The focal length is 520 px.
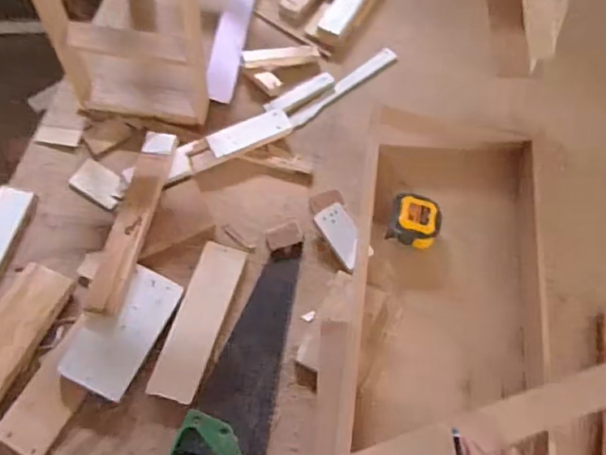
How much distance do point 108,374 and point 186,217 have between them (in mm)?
252

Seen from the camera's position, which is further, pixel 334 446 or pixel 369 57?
pixel 369 57

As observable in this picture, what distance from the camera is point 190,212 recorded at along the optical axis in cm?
81.7

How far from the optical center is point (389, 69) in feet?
3.164

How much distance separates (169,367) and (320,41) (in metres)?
0.646

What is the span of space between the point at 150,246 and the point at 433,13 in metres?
0.722

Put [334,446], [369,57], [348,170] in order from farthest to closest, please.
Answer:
[369,57] → [348,170] → [334,446]

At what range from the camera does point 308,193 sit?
2.792ft

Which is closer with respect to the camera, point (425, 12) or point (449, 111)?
point (449, 111)

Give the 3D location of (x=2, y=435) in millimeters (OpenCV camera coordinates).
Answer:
(-393, 272, 685)

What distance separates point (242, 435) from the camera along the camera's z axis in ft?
2.289

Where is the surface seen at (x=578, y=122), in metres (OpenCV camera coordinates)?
(0.510, -0.195, 0.971)

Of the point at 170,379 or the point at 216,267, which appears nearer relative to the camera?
the point at 170,379

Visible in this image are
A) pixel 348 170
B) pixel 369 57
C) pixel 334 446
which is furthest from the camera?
pixel 369 57

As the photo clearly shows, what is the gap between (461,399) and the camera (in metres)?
0.736

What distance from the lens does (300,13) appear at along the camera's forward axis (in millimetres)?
1020

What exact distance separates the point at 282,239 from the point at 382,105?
12.12 inches

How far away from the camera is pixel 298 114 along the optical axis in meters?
0.921

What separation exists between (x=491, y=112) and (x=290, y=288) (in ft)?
1.545

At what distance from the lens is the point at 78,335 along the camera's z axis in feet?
2.336

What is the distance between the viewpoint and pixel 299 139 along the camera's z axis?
90.7 centimetres

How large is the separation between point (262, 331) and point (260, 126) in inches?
13.29

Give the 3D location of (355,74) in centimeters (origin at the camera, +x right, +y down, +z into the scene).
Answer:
(9.7, -28.1, 95.9)
